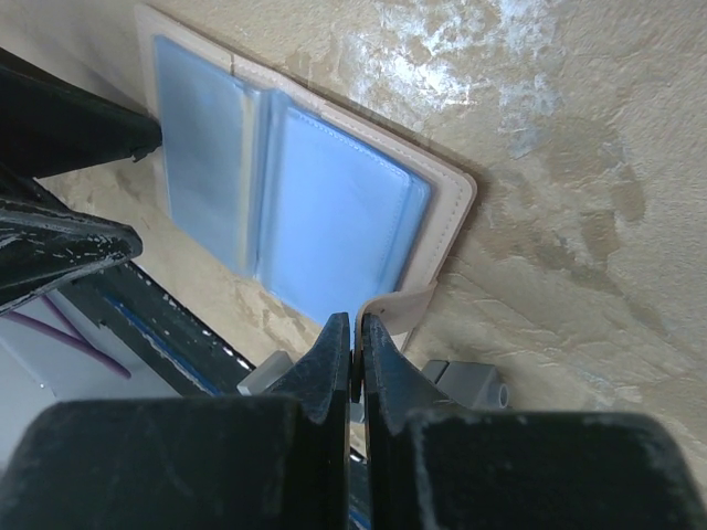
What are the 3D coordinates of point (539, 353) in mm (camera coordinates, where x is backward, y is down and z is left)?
(-151, 29, -62)

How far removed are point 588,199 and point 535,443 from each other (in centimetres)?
10.4

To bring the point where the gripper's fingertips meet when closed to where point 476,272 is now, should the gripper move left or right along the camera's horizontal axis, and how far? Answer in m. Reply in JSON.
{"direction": "right", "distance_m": 0.041}

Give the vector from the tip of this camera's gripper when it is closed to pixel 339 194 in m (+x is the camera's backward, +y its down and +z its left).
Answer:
(-0.007, -0.046, 0.007)

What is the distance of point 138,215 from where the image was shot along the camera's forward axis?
0.877 ft

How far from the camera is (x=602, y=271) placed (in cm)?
12.5

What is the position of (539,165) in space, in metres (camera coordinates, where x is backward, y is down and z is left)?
(-0.120, -0.030, -0.049)

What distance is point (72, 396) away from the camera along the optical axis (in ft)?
2.119

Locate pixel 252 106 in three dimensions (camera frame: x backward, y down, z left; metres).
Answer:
(-0.161, -0.061, 0.041)

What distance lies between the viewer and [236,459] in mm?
31

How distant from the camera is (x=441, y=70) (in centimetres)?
12.3

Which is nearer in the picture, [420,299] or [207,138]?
[420,299]

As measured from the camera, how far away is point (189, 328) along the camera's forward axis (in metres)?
0.301

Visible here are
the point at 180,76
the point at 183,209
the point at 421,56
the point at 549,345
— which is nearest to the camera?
the point at 421,56

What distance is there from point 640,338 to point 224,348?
236 mm

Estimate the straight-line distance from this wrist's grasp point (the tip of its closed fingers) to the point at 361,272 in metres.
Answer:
0.026

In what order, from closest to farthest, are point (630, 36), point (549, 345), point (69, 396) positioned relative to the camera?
1. point (630, 36)
2. point (549, 345)
3. point (69, 396)

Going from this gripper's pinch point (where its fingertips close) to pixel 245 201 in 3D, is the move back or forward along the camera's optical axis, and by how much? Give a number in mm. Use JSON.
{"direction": "forward", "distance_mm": 39}

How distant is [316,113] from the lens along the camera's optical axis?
5.90 inches

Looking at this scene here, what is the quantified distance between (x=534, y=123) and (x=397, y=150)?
42 mm

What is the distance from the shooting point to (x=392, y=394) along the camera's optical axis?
8.0 cm

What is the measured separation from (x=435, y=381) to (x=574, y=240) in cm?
7.6

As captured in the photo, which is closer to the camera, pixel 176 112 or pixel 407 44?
pixel 407 44

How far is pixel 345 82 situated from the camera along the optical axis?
0.142 meters

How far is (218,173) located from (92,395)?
51.4 centimetres

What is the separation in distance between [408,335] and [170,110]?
0.465ft

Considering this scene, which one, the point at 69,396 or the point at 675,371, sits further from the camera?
the point at 69,396
